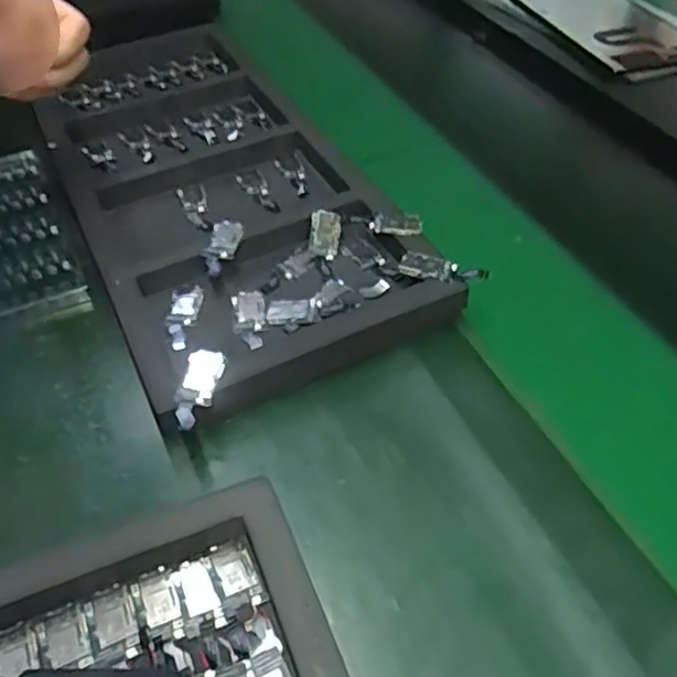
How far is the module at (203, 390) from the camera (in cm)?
40.2
